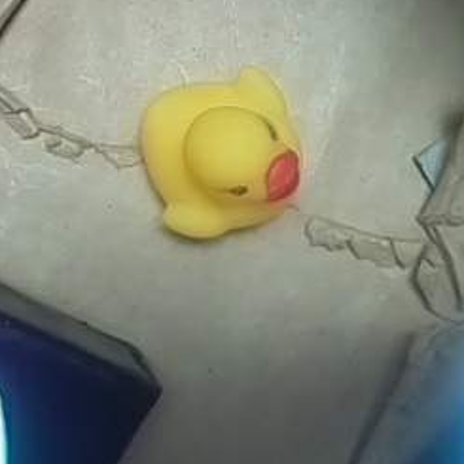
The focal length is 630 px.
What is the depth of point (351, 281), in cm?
13.4
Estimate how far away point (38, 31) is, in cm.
13.5
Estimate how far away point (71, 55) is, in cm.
13.5
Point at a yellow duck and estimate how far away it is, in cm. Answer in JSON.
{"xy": [220, 142], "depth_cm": 11.1}
